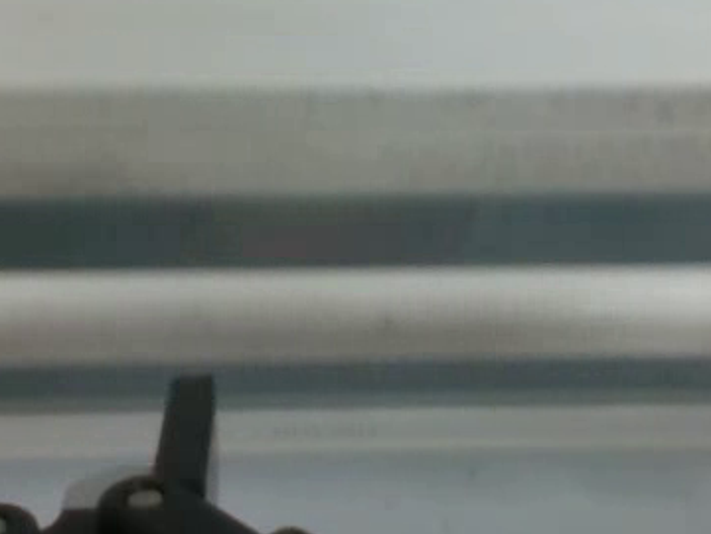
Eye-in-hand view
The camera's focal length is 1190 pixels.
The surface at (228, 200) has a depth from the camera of 328 mm.
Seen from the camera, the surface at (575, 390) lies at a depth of 498 mm.
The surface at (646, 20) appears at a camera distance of 306 mm.
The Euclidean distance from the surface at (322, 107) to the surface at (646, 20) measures 85 mm.
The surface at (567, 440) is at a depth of 537 mm.
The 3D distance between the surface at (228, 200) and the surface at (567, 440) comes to 262 mm.
